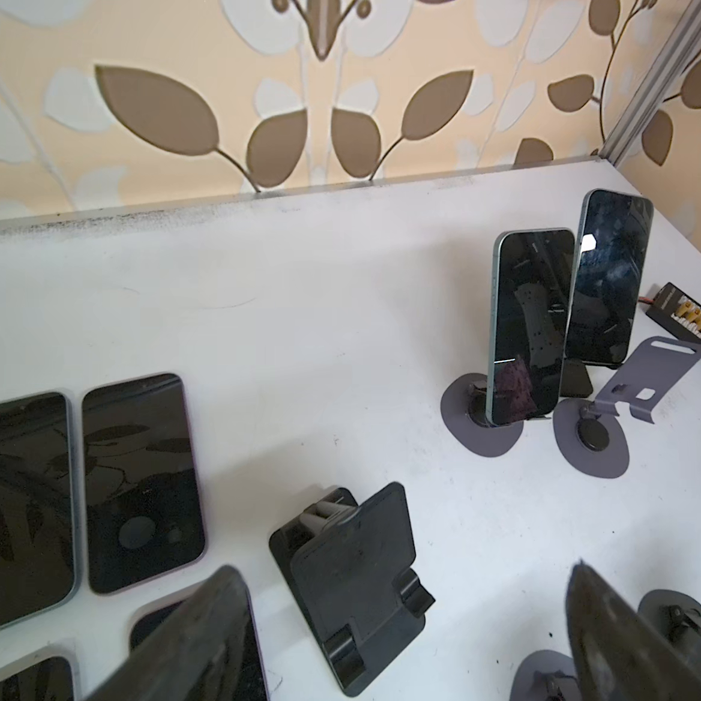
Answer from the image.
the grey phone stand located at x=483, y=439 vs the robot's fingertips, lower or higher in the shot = higher
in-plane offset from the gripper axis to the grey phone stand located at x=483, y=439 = 3 inches right; 6 inches down
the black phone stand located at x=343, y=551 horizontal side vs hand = left
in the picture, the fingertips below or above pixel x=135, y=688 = above
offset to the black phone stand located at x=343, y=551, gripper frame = 1 inch left; 4 inches down; 3 inches forward
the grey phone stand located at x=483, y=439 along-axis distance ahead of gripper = 10 inches
